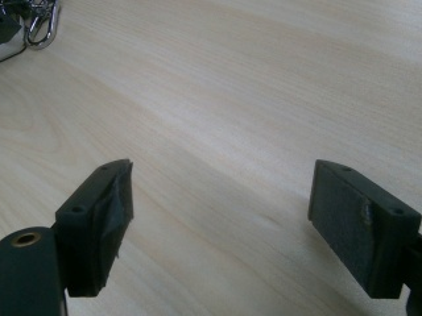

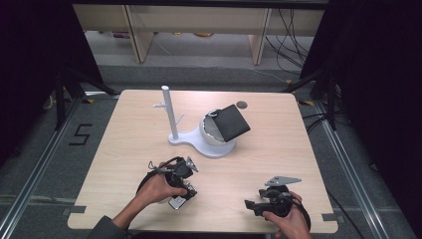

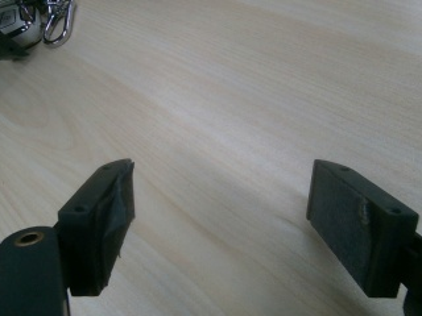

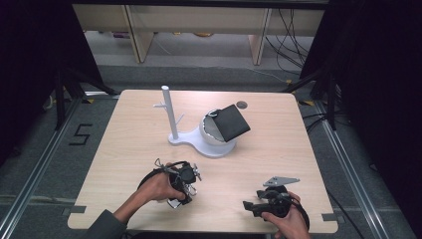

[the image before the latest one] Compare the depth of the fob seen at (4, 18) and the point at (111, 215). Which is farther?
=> fob seen at (4, 18)
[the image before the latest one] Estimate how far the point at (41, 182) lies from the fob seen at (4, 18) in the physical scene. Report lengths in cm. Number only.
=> 13.4
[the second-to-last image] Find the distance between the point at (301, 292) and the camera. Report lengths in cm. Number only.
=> 11.3
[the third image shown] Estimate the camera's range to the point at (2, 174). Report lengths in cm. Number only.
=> 17.0
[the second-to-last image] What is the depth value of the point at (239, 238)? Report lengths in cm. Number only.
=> 12.6
